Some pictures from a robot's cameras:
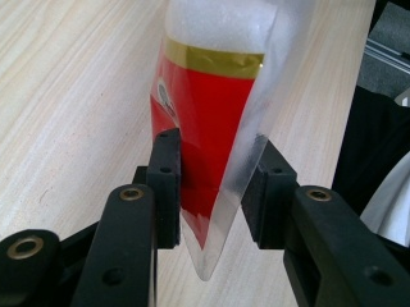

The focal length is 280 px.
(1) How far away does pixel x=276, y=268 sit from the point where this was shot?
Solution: 18.5 centimeters
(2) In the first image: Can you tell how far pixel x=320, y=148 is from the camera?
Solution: 22.5 centimeters
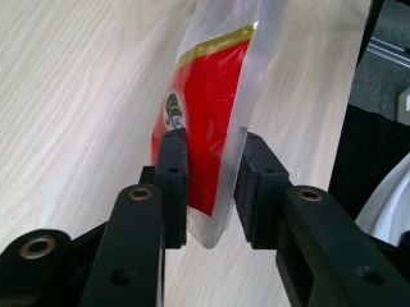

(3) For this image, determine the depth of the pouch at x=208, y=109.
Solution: 9.8 centimeters
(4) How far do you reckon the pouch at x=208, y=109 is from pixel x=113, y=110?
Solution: 20.0 centimeters
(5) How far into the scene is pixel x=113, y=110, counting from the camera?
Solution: 27.4 centimeters
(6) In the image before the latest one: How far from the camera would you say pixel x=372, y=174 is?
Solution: 32.7 centimeters
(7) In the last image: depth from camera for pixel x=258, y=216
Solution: 8.6 centimeters
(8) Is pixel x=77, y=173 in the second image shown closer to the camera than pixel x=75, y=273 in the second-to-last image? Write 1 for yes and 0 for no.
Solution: 0
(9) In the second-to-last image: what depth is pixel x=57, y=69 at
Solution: 20.6 centimeters
